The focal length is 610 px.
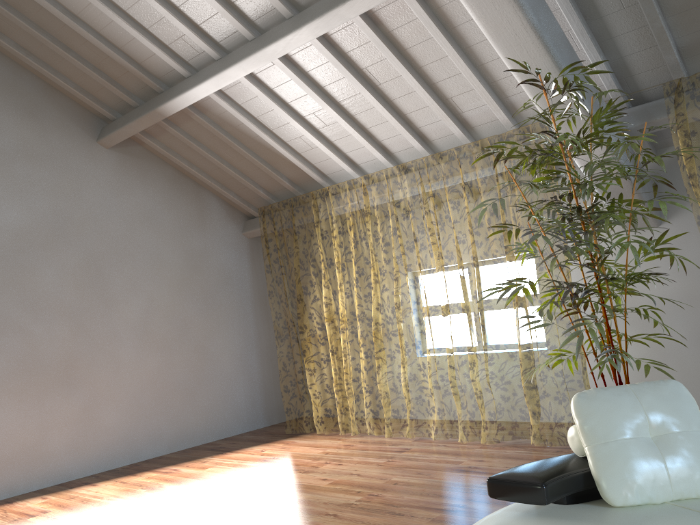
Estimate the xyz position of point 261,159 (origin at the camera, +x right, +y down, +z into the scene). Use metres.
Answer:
(-0.93, -1.08, 6.34)

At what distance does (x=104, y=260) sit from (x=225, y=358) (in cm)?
178

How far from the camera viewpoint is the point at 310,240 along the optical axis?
1722cm

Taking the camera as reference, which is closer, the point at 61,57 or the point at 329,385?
the point at 61,57

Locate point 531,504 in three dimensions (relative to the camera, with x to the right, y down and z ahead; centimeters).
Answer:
(66, 88, 221)

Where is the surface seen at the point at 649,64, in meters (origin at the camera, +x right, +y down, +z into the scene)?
(2.13, -1.41, 4.33)

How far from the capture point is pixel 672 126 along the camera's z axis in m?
10.1

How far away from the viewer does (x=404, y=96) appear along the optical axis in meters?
5.10

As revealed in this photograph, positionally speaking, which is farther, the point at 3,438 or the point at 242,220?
the point at 242,220

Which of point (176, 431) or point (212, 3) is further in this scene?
point (176, 431)

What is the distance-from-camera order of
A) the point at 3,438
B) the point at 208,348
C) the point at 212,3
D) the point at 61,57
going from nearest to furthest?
the point at 212,3, the point at 3,438, the point at 61,57, the point at 208,348

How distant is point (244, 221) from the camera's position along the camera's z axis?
7526 mm

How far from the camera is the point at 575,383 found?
38.4 feet

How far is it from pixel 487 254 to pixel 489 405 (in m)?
3.20

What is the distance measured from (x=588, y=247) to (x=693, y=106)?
8246 mm

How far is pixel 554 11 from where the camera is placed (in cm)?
408

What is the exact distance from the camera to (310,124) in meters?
5.67

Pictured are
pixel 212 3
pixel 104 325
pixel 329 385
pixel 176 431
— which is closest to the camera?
pixel 212 3

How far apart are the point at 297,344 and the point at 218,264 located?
10565 millimetres

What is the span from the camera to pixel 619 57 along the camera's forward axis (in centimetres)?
432

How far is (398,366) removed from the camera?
14.9 meters

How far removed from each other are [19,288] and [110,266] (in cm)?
89

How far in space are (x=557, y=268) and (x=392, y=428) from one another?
5471mm
